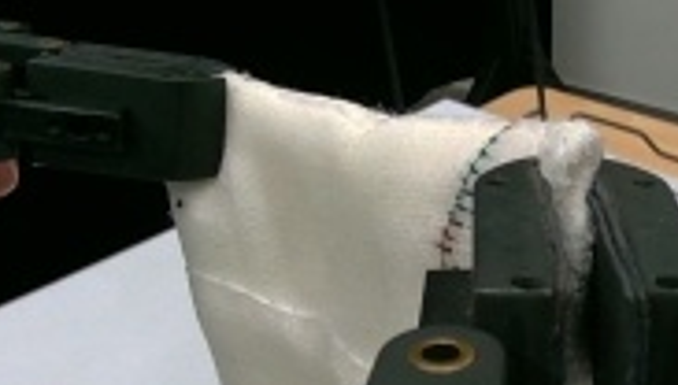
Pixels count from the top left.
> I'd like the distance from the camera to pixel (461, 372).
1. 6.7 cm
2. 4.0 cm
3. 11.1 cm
1. 6.7 cm
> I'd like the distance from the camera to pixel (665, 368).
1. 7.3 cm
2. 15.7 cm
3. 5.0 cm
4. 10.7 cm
1. 7.3 cm
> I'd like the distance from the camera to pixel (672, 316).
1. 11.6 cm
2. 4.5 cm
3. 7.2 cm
3. 7.2 cm
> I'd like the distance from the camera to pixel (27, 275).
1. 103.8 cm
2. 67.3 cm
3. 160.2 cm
3. 160.2 cm
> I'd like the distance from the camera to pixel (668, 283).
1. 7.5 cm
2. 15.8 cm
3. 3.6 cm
1. 7.5 cm
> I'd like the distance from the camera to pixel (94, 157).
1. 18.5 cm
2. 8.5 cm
1. 18.5 cm
